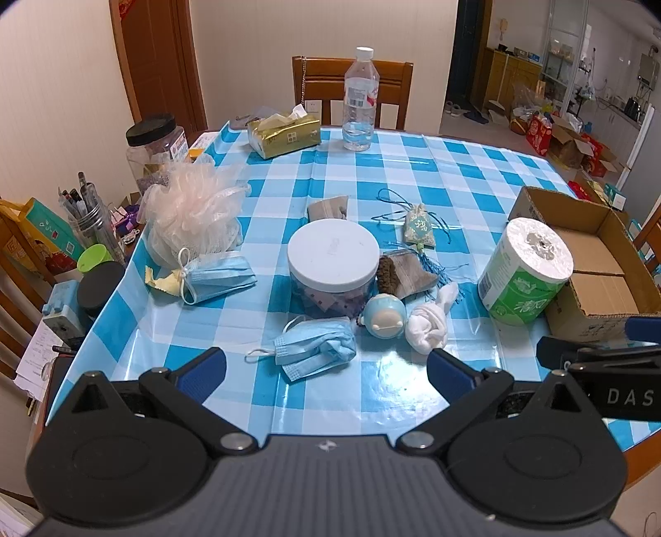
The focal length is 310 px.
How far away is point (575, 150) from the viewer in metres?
2.149

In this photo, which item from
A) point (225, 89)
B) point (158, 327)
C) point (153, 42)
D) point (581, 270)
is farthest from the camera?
point (225, 89)

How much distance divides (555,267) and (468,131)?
2.897 metres

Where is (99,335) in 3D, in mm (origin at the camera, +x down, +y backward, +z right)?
(56, -235, -221)

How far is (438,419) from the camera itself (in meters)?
0.065

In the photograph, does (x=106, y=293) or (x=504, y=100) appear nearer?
(x=106, y=293)

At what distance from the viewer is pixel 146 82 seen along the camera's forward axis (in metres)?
1.520

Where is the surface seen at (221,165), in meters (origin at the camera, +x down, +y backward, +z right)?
(-0.226, -0.568, -0.215)

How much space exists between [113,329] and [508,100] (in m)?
4.131

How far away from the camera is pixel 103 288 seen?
269 mm

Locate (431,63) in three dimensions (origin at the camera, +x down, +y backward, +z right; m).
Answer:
(-1.440, -1.621, 0.703)

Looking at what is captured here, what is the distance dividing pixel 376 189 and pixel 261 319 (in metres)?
0.304

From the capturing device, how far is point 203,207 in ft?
1.131

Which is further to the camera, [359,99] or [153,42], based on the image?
[153,42]

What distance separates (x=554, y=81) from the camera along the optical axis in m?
2.454

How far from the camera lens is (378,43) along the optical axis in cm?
155.2

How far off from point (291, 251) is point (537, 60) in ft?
13.946

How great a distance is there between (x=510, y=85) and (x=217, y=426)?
13.420ft

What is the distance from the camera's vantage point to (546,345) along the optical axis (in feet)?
0.454

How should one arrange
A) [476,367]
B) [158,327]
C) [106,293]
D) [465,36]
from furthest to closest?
[465,36] > [158,327] > [476,367] > [106,293]

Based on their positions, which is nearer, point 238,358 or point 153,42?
point 238,358

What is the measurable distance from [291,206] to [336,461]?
45.1 centimetres

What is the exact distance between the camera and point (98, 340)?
23.1 cm
